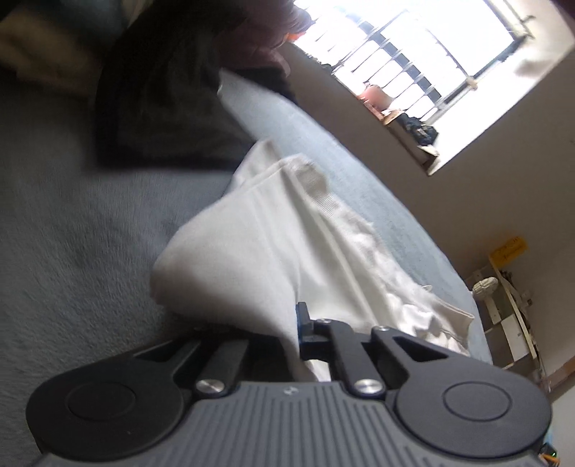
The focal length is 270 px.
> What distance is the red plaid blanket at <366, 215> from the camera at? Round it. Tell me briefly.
I don't see any red plaid blanket in this image.
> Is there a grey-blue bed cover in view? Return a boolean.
True
